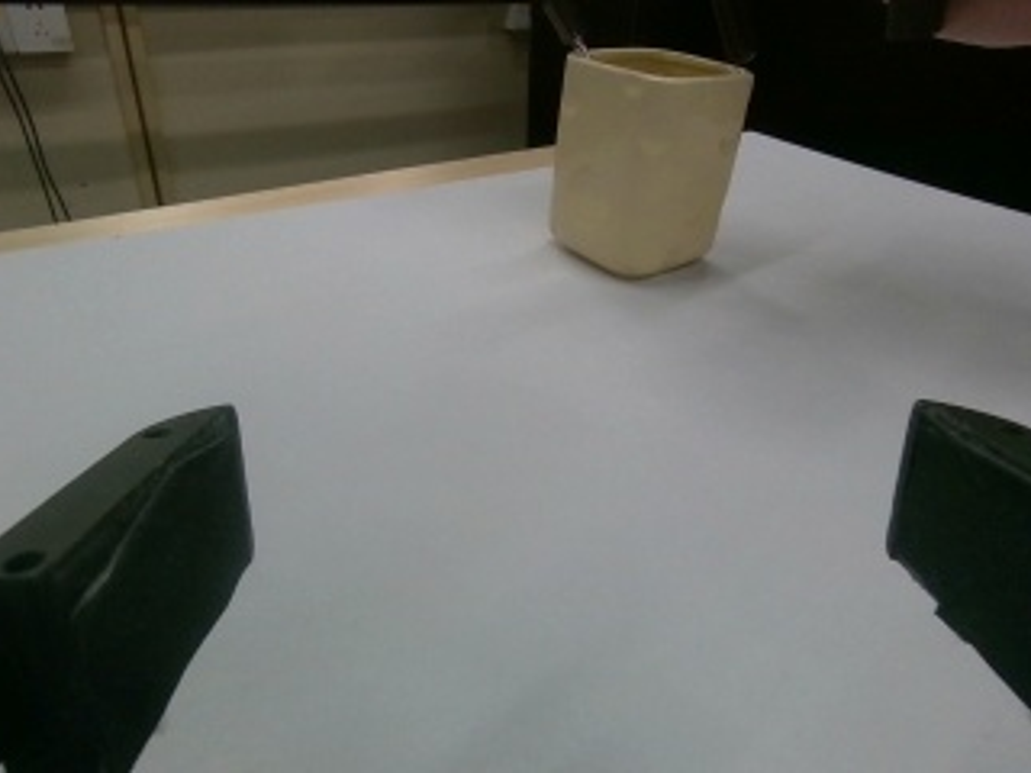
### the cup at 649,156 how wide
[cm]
Approximately 9.8cm.

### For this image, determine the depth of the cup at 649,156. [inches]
It's 13.9in away.

